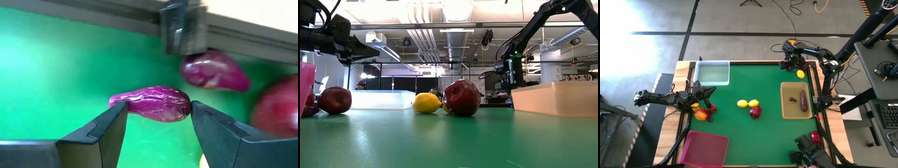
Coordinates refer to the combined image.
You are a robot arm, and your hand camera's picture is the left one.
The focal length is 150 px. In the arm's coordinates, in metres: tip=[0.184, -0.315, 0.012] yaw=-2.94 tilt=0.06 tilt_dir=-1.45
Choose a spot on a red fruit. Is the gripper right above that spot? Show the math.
Red fruit: pixel (279, 110)
Where the gripper would land: (164, 110)
Offset right in the image ≈ 0.077 m
Offset up in the image ≈ 0.003 m
Image right, in the arm's axes = (cos(yaw), sin(yaw)) = (cos(-2.94), sin(-2.94)) = (-0.980, -0.200)
Image up, in the arm's axes = (-sin(yaw), cos(yaw)) = (0.200, -0.980)
Move = offset right · image right + offset up · image up = 0.077 · (-0.980, -0.200) + 0.003 · (0.200, -0.980) = (-0.075, -0.018) m
New position = tip + move = (0.184, -0.315) + (-0.075, -0.018) = (0.109, -0.333) m
Length of the move = √((-0.075)² + (-0.018)²) = 0.077 m
Lined up (within 0.02 m)? 0.077 ≥ 0.02, so no
